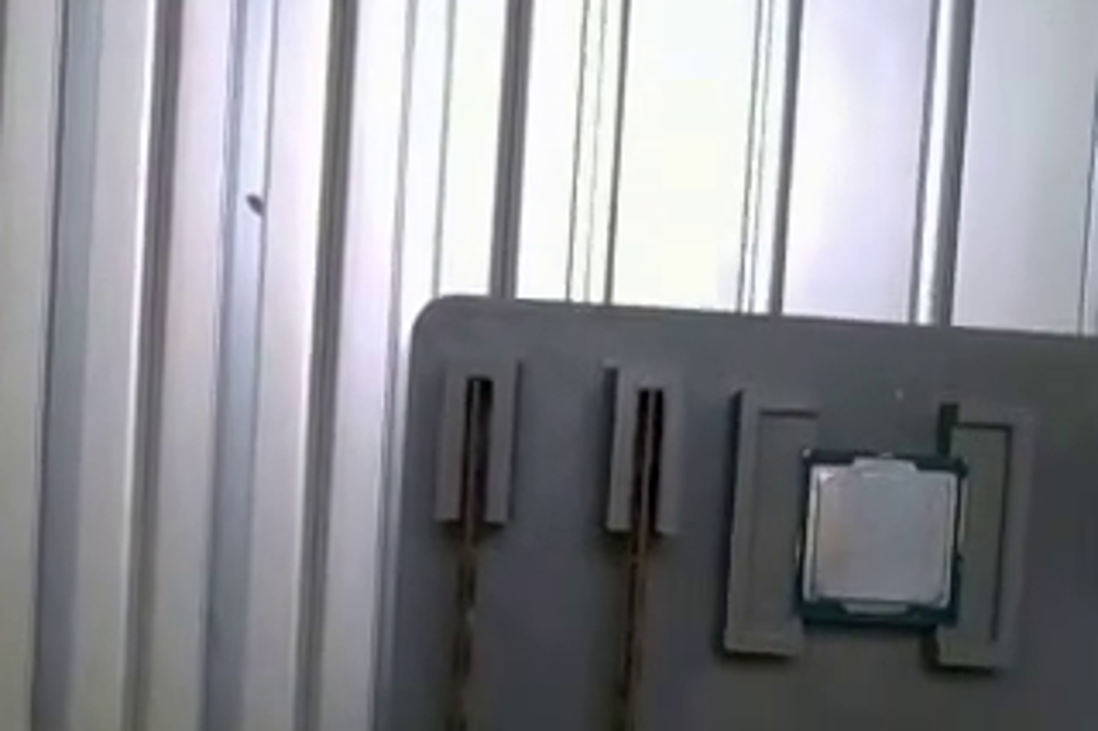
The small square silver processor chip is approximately 3.3 centimeters in width.
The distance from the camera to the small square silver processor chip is 29.0 centimeters.
